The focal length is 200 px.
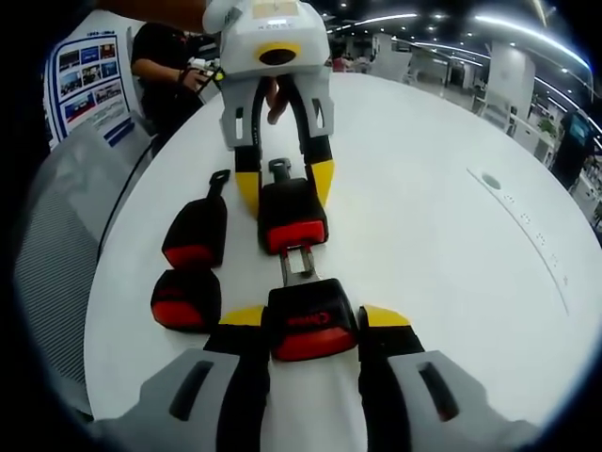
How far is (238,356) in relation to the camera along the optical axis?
5.8 centimetres

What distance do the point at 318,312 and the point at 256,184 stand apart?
0.12 m

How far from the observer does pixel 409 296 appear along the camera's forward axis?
0.419ft

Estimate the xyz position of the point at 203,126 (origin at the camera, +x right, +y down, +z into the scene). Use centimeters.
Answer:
(-28.9, -26.6, 45.5)

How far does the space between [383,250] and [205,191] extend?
21.9cm

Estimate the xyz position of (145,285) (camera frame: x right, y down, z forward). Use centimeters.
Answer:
(-16.0, 6.3, 14.0)

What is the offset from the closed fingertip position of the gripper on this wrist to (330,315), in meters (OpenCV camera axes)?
(0.009, -0.010, -0.024)

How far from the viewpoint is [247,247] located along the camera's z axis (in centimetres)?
17.0

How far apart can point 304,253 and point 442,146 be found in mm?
344

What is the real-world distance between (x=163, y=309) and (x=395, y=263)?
0.18 meters

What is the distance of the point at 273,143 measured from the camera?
1.017ft

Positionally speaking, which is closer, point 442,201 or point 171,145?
point 442,201

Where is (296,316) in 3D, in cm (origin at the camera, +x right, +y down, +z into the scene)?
(-0.6, 5.3, 10.2)

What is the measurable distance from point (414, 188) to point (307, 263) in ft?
0.52

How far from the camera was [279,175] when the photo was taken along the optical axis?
22.5cm

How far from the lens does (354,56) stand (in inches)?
127.15

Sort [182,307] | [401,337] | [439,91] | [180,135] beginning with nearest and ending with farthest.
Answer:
[401,337], [182,307], [180,135], [439,91]

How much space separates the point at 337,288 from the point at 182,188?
25.1 centimetres

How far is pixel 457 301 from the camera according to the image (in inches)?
4.59

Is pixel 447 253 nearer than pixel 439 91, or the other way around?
pixel 447 253

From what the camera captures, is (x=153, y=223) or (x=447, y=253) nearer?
(x=447, y=253)

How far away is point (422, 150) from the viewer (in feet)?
0.92

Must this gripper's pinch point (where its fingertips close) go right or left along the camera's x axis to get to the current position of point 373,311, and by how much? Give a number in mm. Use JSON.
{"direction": "right", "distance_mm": 32}

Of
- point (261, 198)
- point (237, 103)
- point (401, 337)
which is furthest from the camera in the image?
point (261, 198)

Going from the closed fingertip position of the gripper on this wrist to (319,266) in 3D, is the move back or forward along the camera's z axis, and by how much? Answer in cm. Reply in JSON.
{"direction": "forward", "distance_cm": 2.7}

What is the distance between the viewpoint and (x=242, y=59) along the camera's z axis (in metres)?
0.10

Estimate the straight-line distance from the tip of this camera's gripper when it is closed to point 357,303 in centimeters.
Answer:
3.2
